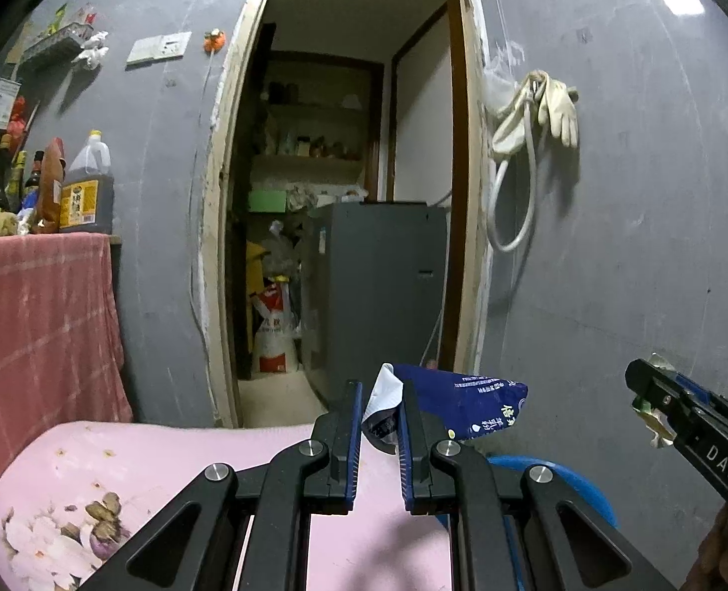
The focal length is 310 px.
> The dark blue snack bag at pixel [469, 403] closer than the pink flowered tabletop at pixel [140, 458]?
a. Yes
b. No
a.
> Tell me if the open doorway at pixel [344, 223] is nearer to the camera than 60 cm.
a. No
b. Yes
a.
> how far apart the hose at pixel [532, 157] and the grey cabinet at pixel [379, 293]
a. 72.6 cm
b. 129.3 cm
a.
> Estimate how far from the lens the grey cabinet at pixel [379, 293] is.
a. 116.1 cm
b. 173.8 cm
a.
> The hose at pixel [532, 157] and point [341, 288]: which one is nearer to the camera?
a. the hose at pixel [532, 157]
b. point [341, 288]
a.
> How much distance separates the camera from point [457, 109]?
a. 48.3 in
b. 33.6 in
b.
